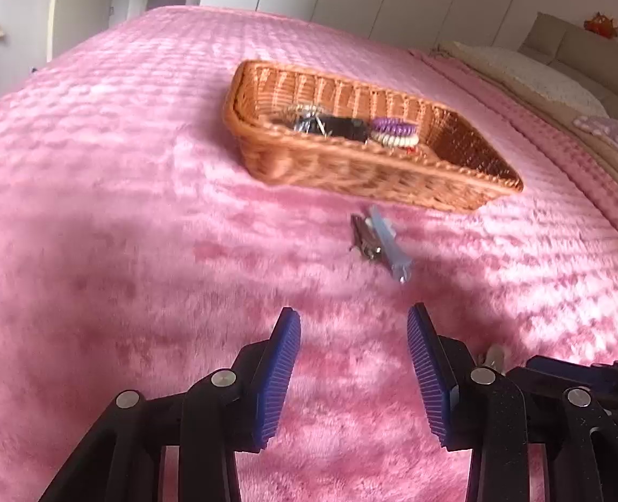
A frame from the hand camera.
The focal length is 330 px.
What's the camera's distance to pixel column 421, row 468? Approx. 13.1 centimetres
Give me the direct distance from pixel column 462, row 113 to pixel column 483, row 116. Approx. 10.4 centimetres
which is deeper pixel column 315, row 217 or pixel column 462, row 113 Pixel column 462, row 113
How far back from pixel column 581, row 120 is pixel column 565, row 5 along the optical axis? Approx. 45.4 centimetres
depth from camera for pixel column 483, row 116 Approx. 71.1 centimetres
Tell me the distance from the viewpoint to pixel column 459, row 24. Approx. 175.4 centimetres
